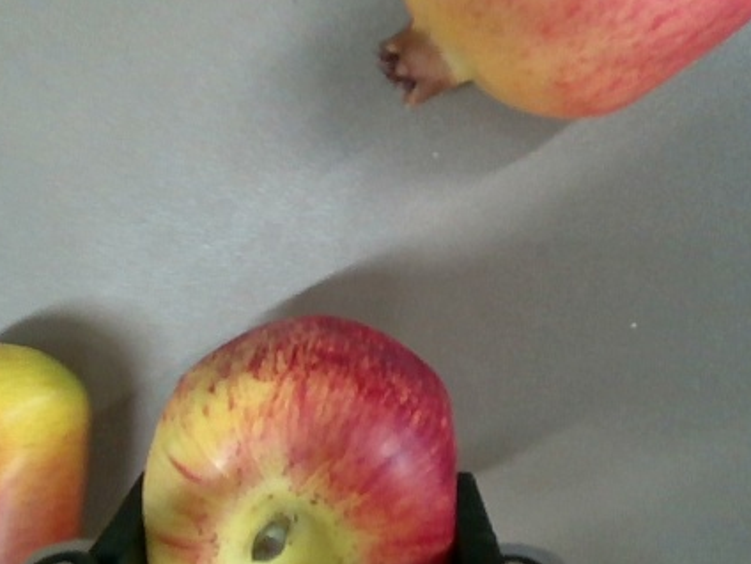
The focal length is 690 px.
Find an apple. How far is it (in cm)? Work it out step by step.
Position in the image: (301, 476)
Opposite edges: (144, 500), (454, 500)
Size in the image = 454 - 144 = 310 px
True size ≈ 5.8 cm
Distance = focal length × true size / size in the image = 690 × 5.8 / 310 = 12.9 cm
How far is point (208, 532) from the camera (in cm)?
12.2
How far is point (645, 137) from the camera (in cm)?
18.0
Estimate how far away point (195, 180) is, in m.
0.19
